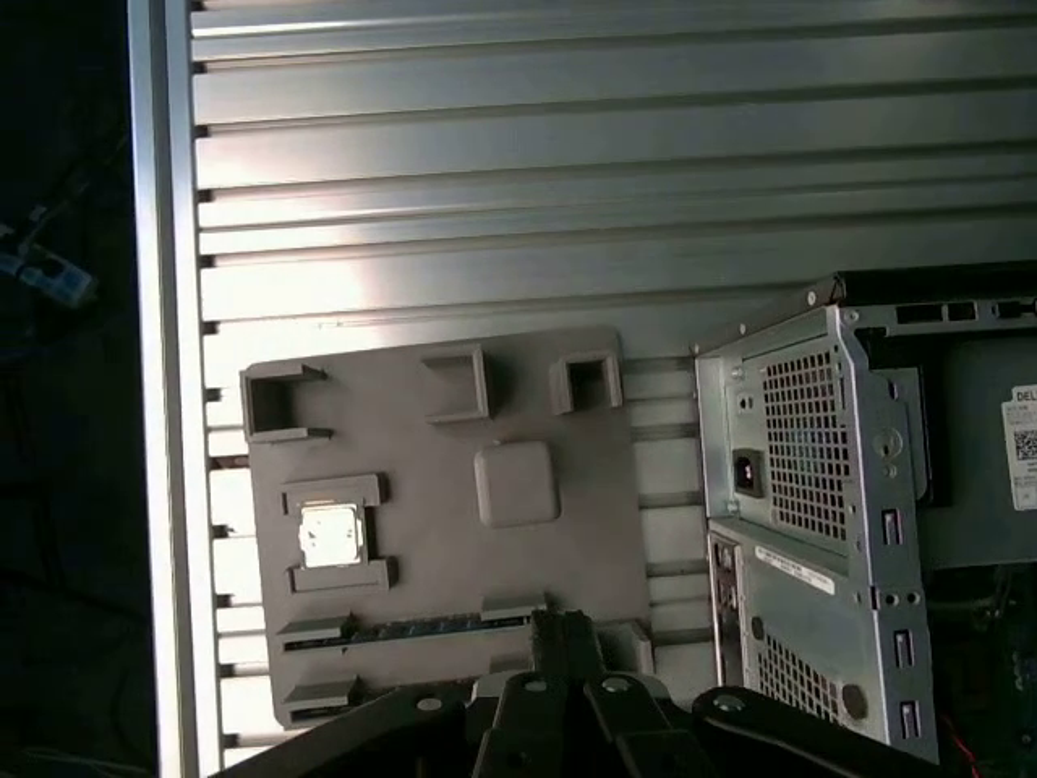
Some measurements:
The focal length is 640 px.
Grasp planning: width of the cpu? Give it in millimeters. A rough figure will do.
around 36 millimetres
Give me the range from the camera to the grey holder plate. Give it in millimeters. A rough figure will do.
around 367 millimetres
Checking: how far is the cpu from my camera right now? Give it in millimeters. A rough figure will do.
around 352 millimetres
